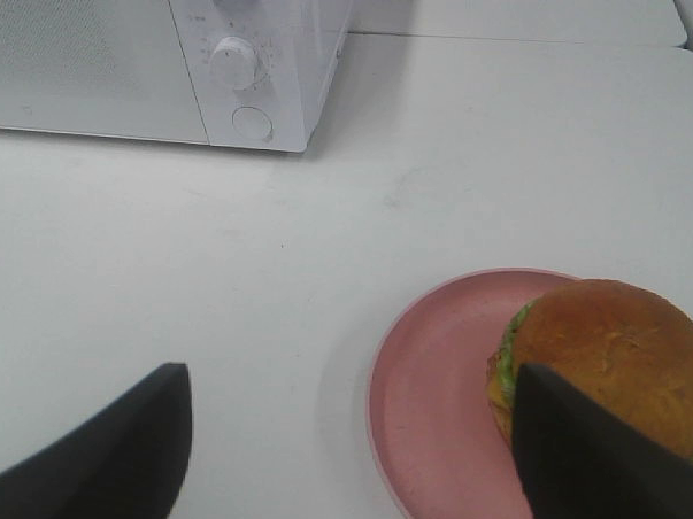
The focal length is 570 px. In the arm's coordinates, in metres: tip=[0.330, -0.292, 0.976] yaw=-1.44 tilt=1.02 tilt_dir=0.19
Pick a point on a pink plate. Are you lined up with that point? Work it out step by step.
Pink plate: at (434, 389)
Spot straight below the gripper: below the image
Error right in the image ≈ 0.037 m
Error up in the image ≈ 0.112 m
Image right, in the arm's axes = (cos(yaw), sin(yaw)) = (cos(-1.44), sin(-1.44)) = (0.130, -0.991)
Image up, in the arm's axes = (-sin(yaw), cos(yaw)) = (0.991, 0.130)
Move = error right × image right + error up × image up = 0.037 × (0.130, -0.991) + 0.112 × (0.991, 0.130) = (0.116, -0.022) m
Goal = tip + move = (0.330, -0.292) + (0.116, -0.022) = (0.446, -0.314) m
Length of the move = √(0.116² + (-0.022)²) = 0.118 m
Lined up (within 0.02 m)? 0.118 ≥ 0.02, so no
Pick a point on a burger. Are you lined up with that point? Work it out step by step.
Burger: at (618, 356)
Spot straight below the gripper: below the image
Error right in the image ≈ 0.121 m
Error up in the image ≈ 0.085 m
Image right, in the arm's axes = (cos(yaw), sin(yaw)) = (cos(-1.44), sin(-1.44)) = (0.130, -0.991)
Image up, in the arm's axes = (-sin(yaw), cos(yaw)) = (0.991, 0.130)
Move = error right × image right + error up × image up = 0.121 × (0.130, -0.991) + 0.085 × (0.991, 0.130) = (0.100, -0.109) m
Goal = tip + move = (0.330, -0.292) + (0.100, -0.109) = (0.430, -0.401) m
Length of the move = √(0.100² + (-0.109)²) = 0.148 m
Lined up (within 0.02 m)? 0.148 ≥ 0.02, so no
